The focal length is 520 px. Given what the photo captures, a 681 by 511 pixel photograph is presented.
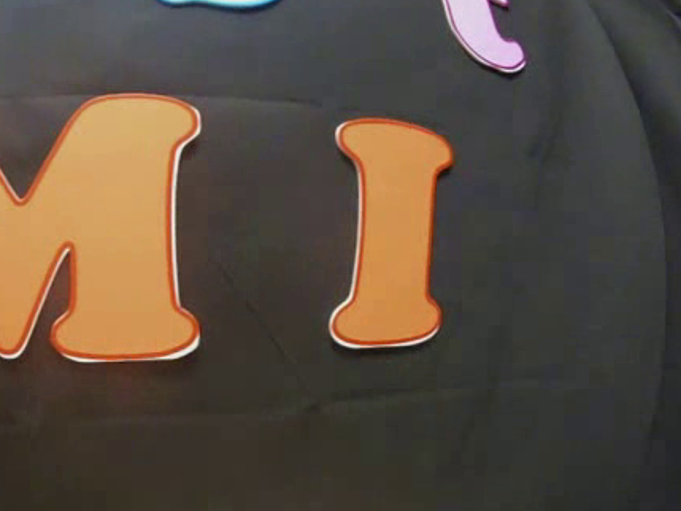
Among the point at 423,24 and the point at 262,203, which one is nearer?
the point at 262,203

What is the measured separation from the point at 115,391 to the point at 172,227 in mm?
202

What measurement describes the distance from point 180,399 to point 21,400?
0.171 meters

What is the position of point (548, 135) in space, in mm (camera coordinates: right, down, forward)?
(352, -232, 766)

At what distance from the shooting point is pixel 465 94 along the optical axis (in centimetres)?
67.6

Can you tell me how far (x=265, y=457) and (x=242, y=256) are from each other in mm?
274

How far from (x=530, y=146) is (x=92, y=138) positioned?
613mm

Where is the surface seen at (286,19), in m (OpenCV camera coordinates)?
(-0.035, -0.319, 0.549)

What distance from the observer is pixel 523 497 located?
2.536 feet

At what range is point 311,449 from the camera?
589mm

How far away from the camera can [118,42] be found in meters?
0.456

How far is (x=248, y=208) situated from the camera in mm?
525

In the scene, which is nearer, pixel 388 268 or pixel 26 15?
pixel 26 15

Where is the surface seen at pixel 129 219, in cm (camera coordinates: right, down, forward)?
(-19.8, -4.4, 45.9)

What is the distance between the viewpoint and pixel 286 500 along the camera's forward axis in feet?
1.908

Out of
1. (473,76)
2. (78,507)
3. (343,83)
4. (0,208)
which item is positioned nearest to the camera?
(0,208)

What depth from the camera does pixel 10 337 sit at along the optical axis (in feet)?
1.330

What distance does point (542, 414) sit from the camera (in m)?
0.782

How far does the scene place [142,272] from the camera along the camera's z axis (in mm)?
468

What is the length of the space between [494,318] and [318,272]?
0.298 m

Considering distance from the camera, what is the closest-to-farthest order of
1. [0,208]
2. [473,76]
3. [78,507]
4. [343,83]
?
[0,208], [78,507], [343,83], [473,76]

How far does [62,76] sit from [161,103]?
0.104m

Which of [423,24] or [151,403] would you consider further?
[423,24]
